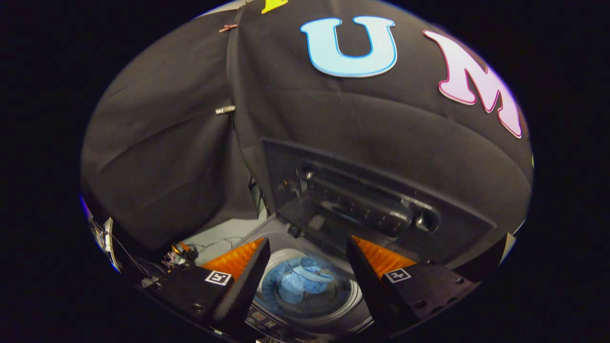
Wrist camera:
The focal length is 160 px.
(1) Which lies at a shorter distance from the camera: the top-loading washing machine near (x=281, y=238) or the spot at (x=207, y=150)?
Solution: The top-loading washing machine near (x=281, y=238).
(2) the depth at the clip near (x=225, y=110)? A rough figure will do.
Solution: 67cm.
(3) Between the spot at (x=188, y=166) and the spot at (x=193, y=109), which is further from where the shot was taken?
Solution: The spot at (x=188, y=166).
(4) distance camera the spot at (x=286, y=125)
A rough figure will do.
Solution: 62cm.
